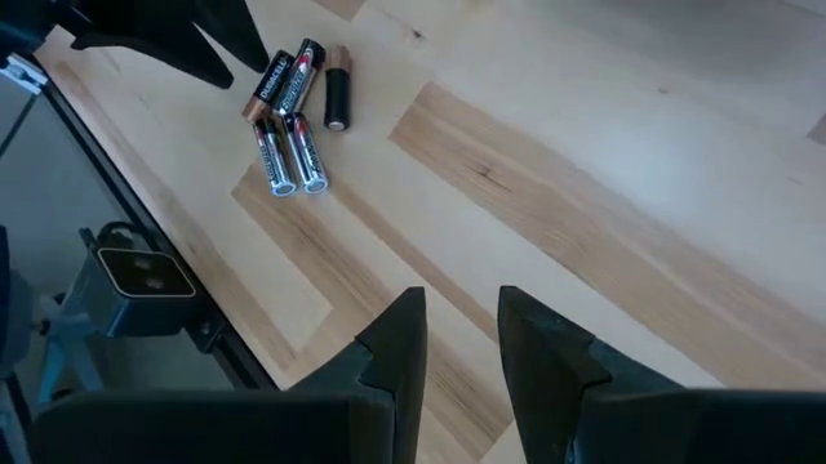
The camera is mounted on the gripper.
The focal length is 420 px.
The jaws are nearer to one of the silver battery @ [282, 186] and the copper-topped dark battery @ [260, 107], namely the silver battery.
